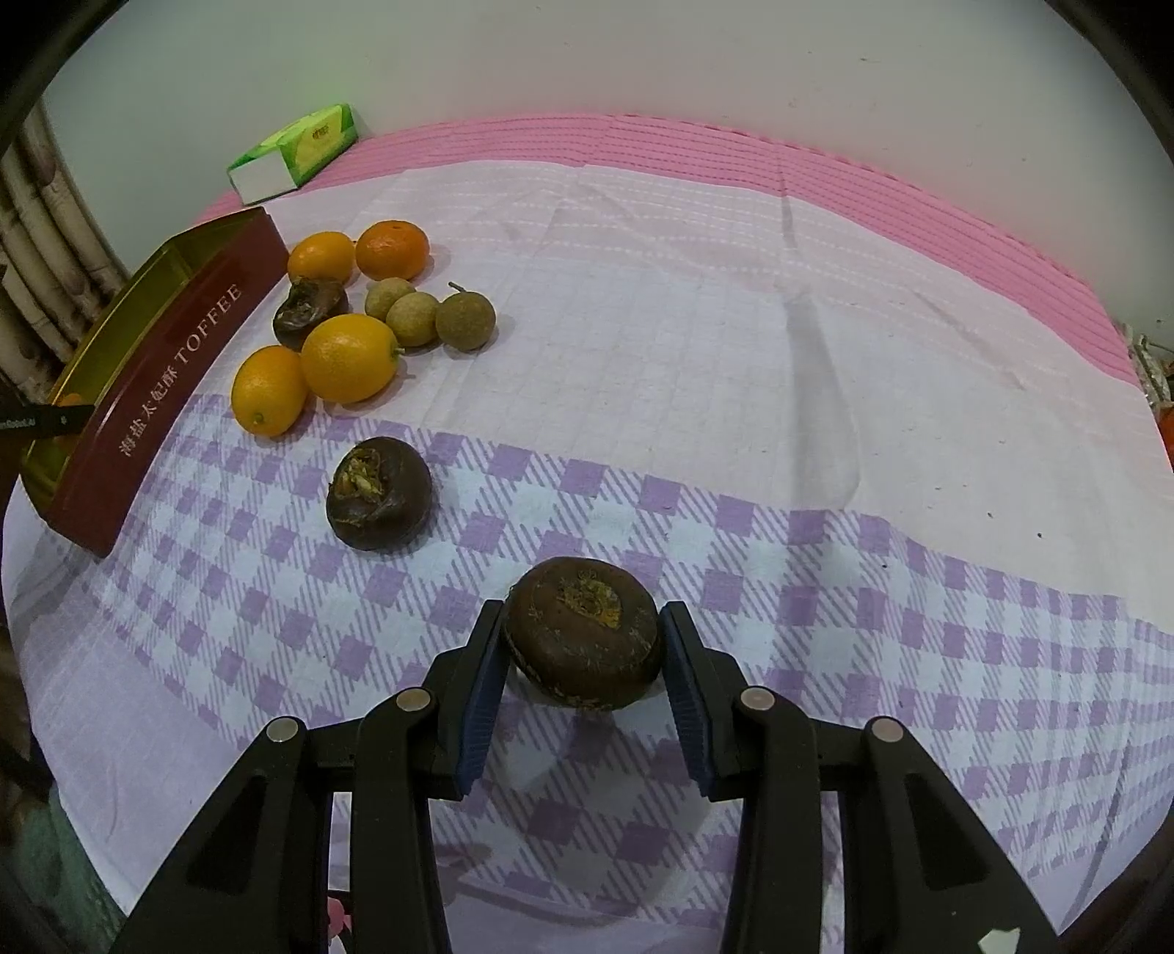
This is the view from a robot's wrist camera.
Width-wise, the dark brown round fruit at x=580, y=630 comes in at 35 millimetres.
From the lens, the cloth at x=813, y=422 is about 159 millimetres away.
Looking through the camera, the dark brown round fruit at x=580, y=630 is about 89 millimetres away.
